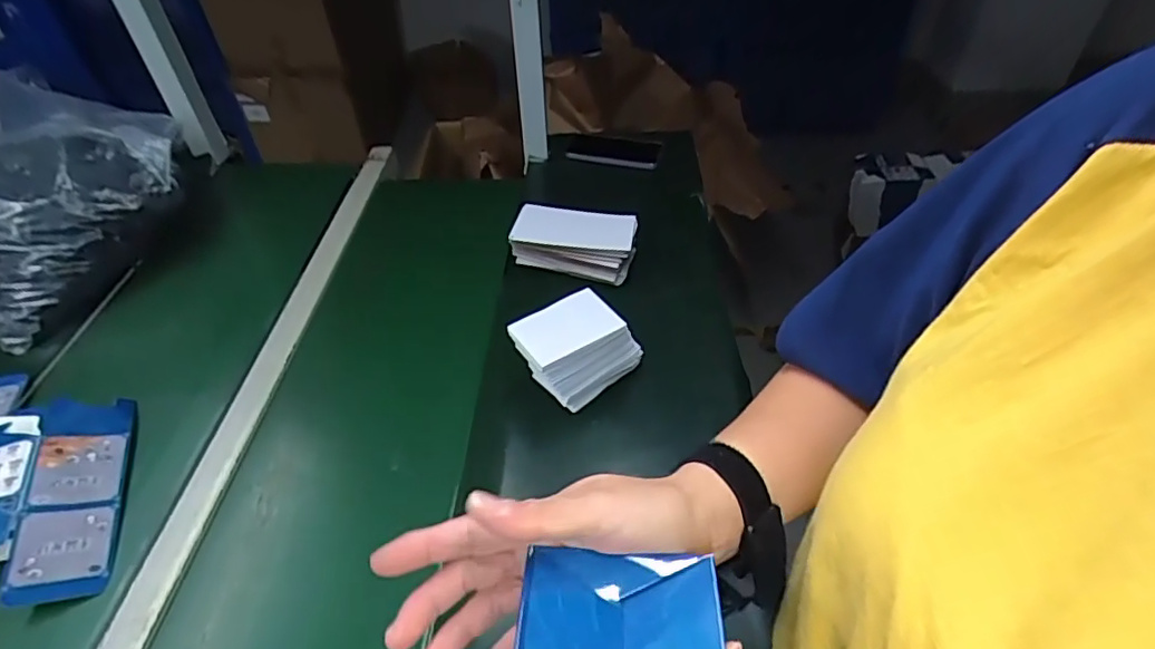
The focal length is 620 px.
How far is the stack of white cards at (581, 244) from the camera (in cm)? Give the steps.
Edges: (508, 237), (635, 252)
True size ≈ 18.1 cm
Apparent size = √((635 − 508)² + (252 − 237)²) = 128 px
Depth = focal length × true size ÷ apparent size = 620 × 18.1 ÷ 128 = 87.7 cm
